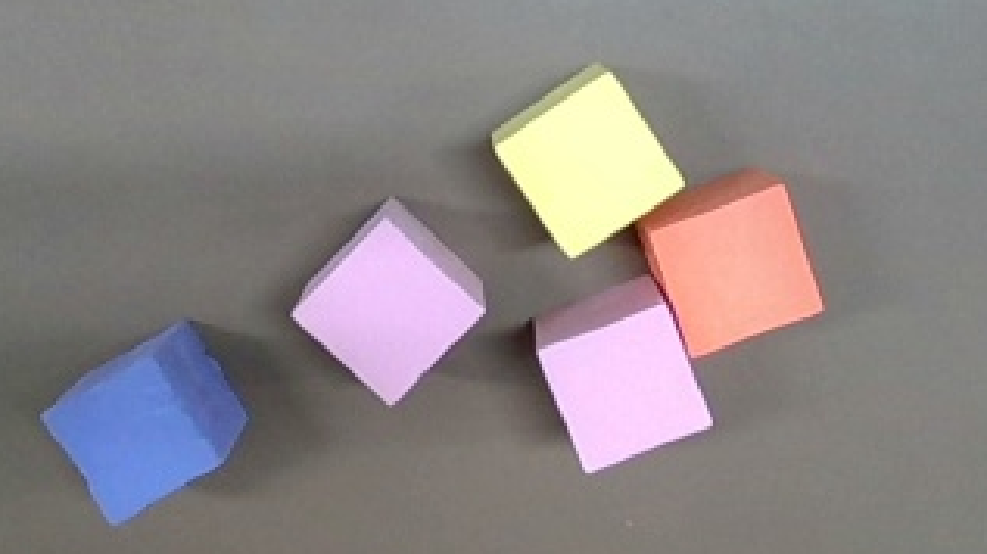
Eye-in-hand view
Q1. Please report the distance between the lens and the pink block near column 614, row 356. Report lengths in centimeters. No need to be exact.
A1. around 51 centimeters

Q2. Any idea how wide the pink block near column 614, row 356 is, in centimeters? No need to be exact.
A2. around 6 centimeters

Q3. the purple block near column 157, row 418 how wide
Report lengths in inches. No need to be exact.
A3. around 3 inches

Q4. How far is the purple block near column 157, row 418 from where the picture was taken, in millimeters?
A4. around 519 millimeters

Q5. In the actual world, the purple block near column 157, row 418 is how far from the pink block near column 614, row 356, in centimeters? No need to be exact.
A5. around 20 centimeters

